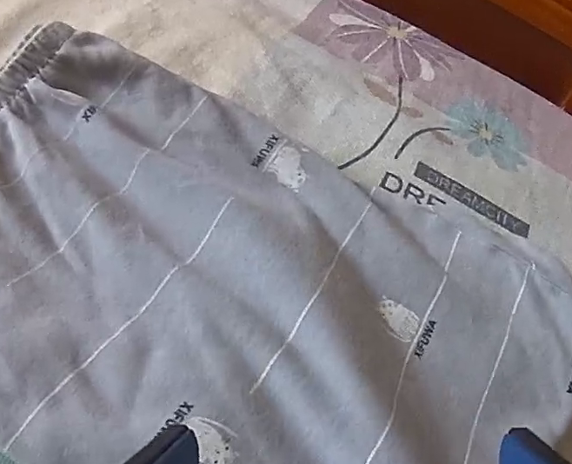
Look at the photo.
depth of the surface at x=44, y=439 20.5 centimetres
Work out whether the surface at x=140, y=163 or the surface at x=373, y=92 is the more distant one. The surface at x=373, y=92
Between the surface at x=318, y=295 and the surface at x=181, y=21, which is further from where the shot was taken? The surface at x=181, y=21
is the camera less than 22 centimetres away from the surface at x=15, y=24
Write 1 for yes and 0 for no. 0
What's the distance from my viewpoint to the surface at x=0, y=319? 22.1 centimetres
